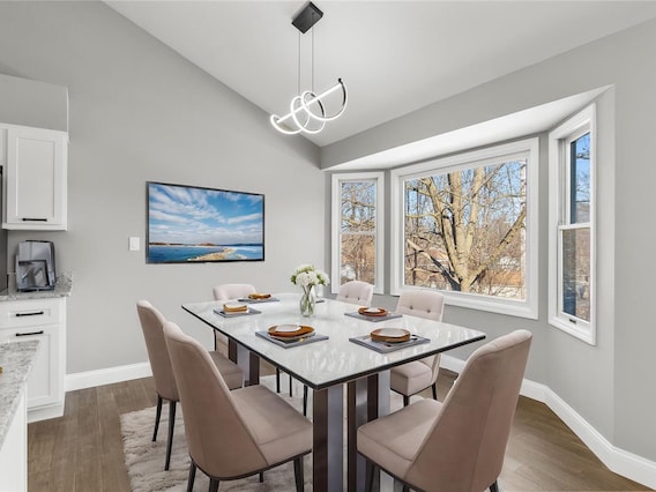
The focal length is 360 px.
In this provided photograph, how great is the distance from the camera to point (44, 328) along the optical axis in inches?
99.7

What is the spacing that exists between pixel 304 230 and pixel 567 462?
3.27m

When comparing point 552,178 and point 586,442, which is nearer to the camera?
point 586,442

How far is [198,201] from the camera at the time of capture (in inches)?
146

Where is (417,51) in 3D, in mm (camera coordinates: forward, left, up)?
(2707, -668, 1464)

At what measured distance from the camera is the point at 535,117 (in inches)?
106

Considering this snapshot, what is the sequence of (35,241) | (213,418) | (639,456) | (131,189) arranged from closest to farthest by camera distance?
(213,418) < (639,456) < (35,241) < (131,189)

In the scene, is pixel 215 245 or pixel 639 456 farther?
pixel 215 245

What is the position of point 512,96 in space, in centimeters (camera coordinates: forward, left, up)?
(262, -132, 108)

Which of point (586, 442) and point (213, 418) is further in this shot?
point (586, 442)

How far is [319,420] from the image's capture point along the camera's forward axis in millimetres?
1486

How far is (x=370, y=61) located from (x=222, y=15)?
4.31ft

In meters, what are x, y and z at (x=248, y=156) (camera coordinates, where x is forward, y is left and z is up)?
(4.09, 0.93, 1.04)

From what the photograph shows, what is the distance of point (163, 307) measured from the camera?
3526 millimetres

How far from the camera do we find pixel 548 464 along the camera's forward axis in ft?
7.10

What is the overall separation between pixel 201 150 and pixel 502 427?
11.7 feet

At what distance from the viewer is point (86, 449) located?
218cm

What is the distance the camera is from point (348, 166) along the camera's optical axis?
442 cm

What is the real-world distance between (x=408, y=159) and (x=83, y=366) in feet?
12.6

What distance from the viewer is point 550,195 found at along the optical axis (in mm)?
2975

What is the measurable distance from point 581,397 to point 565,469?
0.60 meters

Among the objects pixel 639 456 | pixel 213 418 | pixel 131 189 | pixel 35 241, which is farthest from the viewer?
pixel 131 189

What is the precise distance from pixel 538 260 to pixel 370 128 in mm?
2080
